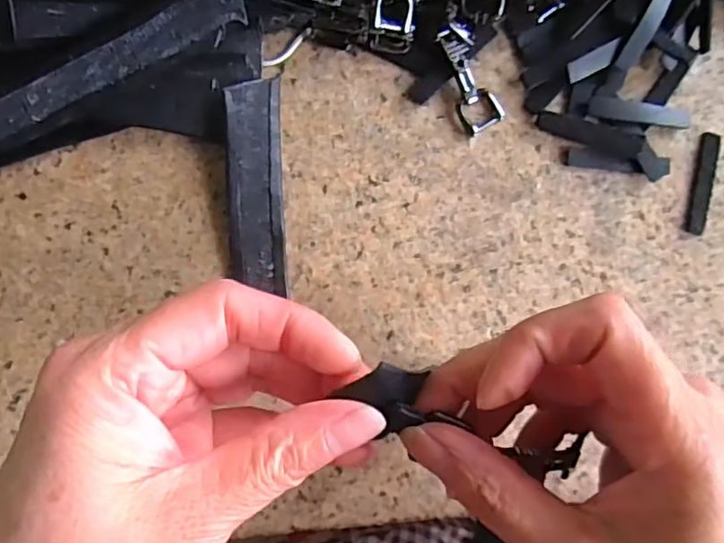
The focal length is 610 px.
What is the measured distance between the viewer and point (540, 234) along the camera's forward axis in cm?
27.0

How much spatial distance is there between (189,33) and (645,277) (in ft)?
0.727

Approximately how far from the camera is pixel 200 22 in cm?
23.9

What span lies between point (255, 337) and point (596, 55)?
20.1cm

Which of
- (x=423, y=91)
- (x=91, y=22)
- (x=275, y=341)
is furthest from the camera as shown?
(x=423, y=91)

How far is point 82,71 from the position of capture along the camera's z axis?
24.1 cm

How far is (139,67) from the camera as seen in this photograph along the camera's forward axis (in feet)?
0.800

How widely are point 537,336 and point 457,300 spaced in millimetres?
111

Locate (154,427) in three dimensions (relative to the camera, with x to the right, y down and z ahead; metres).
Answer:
(-0.053, 0.039, 0.154)

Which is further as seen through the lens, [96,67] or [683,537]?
[96,67]

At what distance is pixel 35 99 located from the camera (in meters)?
0.241

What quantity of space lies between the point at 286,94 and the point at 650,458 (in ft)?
0.652

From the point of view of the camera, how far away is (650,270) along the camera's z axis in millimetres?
274

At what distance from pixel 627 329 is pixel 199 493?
0.369ft

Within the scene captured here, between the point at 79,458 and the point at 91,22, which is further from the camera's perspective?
the point at 91,22

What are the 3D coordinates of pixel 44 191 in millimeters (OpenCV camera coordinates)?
(-133, -33, 255)

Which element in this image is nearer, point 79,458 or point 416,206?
point 79,458

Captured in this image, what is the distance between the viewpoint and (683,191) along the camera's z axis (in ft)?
0.907

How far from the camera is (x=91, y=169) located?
25.6cm

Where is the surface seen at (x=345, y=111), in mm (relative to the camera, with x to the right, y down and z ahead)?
(-7, -70, 267)

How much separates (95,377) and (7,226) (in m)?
0.145

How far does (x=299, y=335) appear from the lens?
0.534ft

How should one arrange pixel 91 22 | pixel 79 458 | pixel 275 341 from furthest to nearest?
pixel 91 22
pixel 275 341
pixel 79 458
